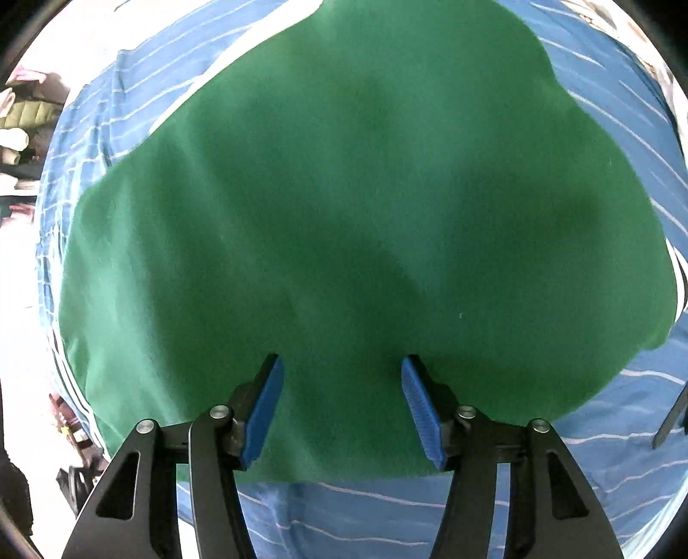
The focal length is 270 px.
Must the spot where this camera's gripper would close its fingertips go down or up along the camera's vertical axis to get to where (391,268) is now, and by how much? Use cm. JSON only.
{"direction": "up", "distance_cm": 4.7}

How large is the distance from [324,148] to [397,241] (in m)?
0.061

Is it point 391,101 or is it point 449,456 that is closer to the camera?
point 449,456

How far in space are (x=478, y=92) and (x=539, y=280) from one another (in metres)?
0.107

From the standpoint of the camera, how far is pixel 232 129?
13.2 centimetres

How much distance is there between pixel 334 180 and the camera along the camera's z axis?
4.86 inches

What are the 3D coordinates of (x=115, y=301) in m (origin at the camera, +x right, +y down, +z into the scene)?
(-0.196, 0.009, 0.167)

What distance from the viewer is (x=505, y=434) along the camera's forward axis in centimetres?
6.6

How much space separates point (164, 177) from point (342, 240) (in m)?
0.142

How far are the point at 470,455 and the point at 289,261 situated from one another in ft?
0.375

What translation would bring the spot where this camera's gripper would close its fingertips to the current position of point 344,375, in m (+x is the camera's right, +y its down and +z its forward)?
(0.000, 0.006, 0.001)

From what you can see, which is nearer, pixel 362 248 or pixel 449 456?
pixel 449 456

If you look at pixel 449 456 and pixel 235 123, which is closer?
pixel 449 456

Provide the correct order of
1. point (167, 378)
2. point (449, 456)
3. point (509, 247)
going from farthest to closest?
point (167, 378) → point (509, 247) → point (449, 456)

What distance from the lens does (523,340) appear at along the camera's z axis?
0.356 feet

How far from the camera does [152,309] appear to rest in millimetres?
153

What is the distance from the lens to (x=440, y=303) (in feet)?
0.387

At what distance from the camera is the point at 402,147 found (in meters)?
0.115

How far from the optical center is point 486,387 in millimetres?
114

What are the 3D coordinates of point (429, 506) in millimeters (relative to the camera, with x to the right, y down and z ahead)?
(57, 139, 123)

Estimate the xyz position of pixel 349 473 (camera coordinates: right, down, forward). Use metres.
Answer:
(0.005, 0.113, 0.136)

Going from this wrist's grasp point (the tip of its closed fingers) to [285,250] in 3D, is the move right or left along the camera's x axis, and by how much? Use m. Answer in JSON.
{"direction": "left", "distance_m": 0.030}

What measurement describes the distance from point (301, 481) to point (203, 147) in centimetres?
23.2

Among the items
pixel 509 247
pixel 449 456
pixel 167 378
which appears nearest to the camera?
pixel 449 456

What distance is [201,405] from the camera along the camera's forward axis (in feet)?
0.492

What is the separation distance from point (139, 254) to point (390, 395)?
195mm

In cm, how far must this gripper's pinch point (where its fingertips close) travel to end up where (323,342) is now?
1.5
